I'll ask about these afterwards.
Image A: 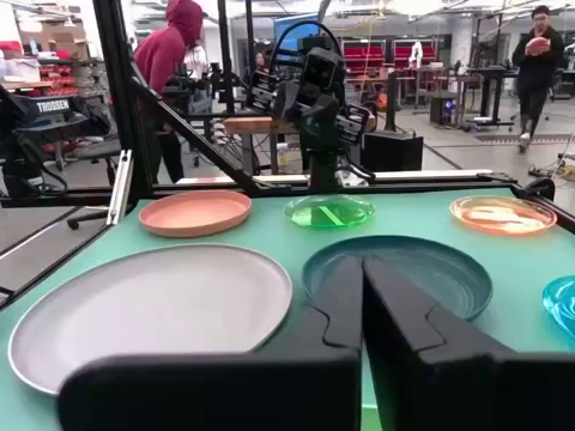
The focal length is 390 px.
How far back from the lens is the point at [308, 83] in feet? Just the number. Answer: 1.9
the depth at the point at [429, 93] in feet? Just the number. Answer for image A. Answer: 15.1
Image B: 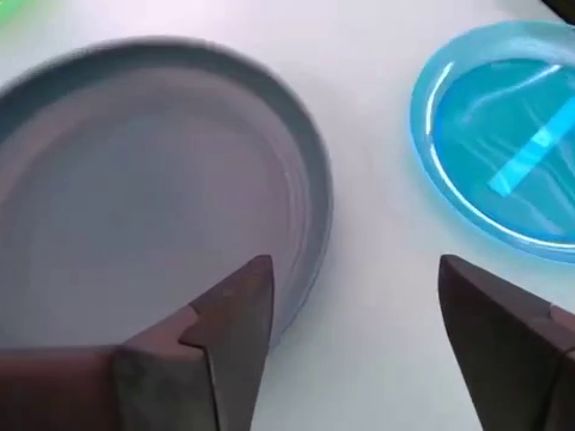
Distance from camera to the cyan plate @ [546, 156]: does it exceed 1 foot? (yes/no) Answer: no
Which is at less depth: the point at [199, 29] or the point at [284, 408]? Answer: point at [284, 408]
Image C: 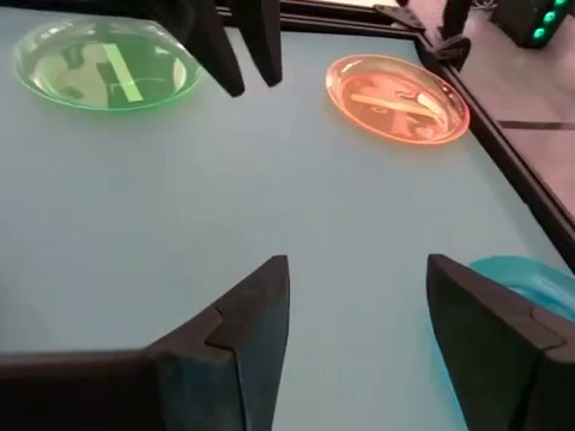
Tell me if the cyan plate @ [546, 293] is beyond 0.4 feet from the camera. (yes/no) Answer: yes
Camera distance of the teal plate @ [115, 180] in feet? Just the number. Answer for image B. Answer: 0.7
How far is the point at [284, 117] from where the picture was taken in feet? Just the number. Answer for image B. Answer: 0.7
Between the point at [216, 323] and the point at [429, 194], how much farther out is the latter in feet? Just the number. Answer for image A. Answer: 1.1
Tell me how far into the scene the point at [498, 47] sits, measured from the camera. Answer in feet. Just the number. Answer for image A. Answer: 14.6
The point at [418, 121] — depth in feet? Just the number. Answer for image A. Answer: 15.9
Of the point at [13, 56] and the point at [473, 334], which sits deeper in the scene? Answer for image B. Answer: point at [13, 56]
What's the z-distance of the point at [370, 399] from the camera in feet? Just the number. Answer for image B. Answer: 0.6
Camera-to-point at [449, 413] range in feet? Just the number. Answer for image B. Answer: 0.5
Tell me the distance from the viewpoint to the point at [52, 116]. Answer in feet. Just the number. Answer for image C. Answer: 1.1
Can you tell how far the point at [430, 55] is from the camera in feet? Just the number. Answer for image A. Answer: 15.1
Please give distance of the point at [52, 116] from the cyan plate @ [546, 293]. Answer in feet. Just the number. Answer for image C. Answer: 1.3
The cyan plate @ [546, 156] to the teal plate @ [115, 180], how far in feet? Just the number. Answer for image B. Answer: 0.8
